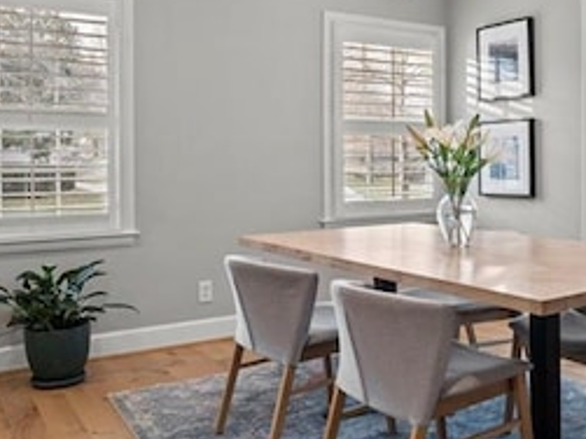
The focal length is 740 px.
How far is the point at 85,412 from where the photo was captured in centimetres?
369

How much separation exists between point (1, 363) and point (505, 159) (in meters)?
3.22

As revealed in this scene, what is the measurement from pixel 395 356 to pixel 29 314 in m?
2.49

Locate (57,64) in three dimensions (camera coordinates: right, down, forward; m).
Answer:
(-1.25, -0.87, 4.42)

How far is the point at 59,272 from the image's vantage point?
14.8 ft

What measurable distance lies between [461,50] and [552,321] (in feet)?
10.8

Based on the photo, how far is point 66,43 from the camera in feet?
14.5

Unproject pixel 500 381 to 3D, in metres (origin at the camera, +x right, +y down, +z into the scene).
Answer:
(0.67, 0.52, 2.32)

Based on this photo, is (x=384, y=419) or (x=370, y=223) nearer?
(x=384, y=419)

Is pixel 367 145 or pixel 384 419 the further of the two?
pixel 367 145

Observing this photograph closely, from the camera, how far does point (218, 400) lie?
367 centimetres

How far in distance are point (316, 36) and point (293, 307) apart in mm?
2751

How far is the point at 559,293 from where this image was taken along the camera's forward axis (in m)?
1.96

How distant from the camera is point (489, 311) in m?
3.29

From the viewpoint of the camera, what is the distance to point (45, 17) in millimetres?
4381

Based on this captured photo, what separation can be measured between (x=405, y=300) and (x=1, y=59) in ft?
10.0

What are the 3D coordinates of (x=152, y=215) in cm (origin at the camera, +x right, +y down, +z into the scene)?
(-78, -3, 469)

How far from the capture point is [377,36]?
5.22m

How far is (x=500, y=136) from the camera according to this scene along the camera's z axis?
4.95 metres

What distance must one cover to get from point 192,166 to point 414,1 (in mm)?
2044
